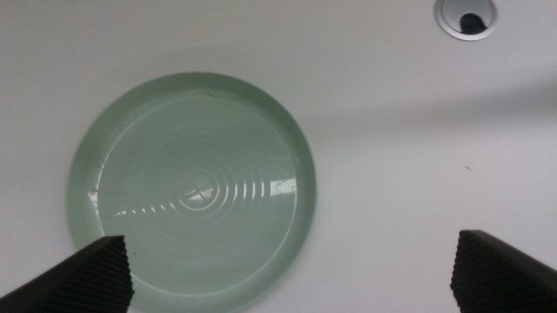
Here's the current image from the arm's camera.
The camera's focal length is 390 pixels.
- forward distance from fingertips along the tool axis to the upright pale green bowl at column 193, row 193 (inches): 7
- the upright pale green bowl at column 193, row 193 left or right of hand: left
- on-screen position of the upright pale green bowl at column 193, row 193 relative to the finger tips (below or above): above
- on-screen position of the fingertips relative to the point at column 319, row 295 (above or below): above
